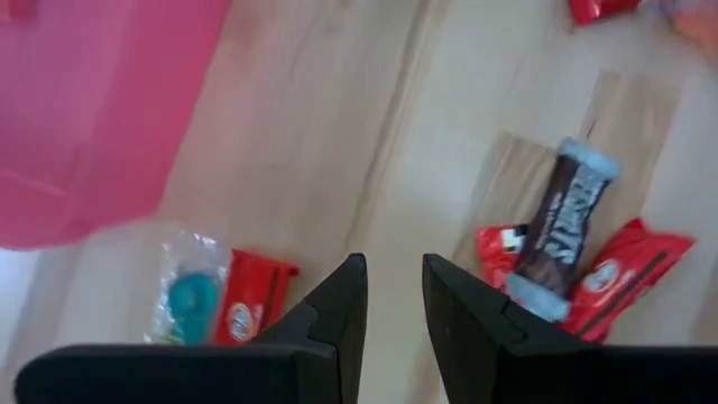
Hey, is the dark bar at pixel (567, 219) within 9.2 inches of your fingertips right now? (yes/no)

Yes.

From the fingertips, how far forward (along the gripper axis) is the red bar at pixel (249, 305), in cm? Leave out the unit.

6.5

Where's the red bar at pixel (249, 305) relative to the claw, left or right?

left

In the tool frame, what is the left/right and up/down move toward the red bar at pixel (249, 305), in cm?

7.0 to the left, 6.0 down

